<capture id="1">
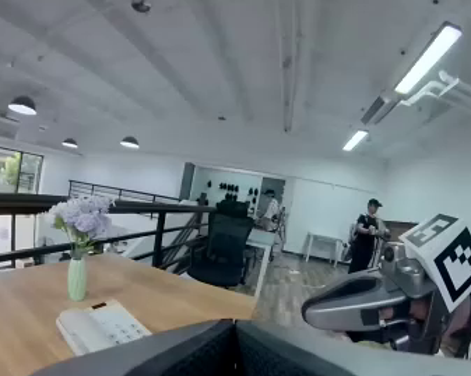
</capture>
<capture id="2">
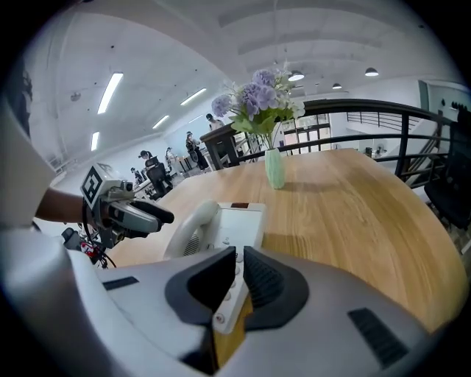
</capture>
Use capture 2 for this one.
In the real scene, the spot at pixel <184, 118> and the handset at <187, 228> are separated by 6.0 m, point to point.
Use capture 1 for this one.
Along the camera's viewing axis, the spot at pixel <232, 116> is 5.6 m out.
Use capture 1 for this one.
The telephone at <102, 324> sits 0.3 m from the camera.
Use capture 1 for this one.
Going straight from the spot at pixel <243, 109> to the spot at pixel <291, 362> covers 5.4 m.
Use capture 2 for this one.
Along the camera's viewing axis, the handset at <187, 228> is 0.2 m out.
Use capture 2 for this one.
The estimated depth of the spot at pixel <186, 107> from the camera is 4.2 m.
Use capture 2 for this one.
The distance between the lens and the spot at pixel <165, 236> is 0.3 m.
